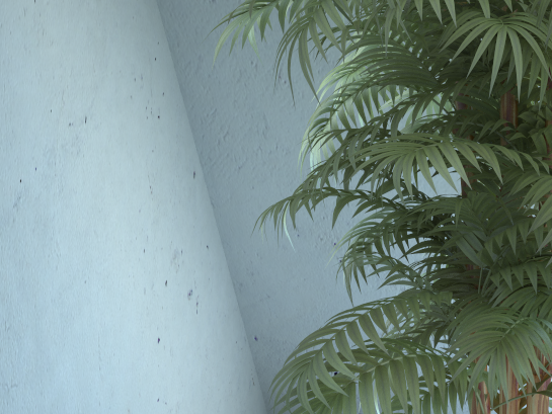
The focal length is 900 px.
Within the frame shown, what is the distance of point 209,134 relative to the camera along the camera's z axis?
2762 mm

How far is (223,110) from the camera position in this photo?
2.69 metres

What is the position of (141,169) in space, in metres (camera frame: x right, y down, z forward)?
(-0.37, -0.10, 2.47)

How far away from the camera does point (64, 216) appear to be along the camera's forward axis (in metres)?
2.11

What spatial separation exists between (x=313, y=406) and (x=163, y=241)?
1.48m

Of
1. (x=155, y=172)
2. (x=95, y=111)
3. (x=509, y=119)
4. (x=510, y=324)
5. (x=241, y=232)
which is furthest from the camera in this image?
(x=241, y=232)

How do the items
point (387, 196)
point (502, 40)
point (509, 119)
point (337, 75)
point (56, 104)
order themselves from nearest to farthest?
point (502, 40) < point (509, 119) < point (337, 75) < point (56, 104) < point (387, 196)

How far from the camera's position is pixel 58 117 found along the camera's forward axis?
208 cm

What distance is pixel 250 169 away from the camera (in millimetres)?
2799

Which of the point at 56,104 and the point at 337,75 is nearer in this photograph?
the point at 337,75

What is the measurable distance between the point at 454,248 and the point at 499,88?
28cm

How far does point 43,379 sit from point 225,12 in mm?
1105

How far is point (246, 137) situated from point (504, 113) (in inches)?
52.8

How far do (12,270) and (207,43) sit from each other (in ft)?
3.14

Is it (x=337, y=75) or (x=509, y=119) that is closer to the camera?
(x=509, y=119)

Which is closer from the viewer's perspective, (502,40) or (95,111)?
(502,40)

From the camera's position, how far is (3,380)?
1906 millimetres

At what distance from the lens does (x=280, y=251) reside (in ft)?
9.74

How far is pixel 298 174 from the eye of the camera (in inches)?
109

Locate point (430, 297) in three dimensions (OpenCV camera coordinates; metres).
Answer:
(0.23, 0.14, 1.35)

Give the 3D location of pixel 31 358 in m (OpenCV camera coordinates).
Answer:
(-0.54, 0.34, 2.00)

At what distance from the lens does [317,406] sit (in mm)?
1179

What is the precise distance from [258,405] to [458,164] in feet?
7.98
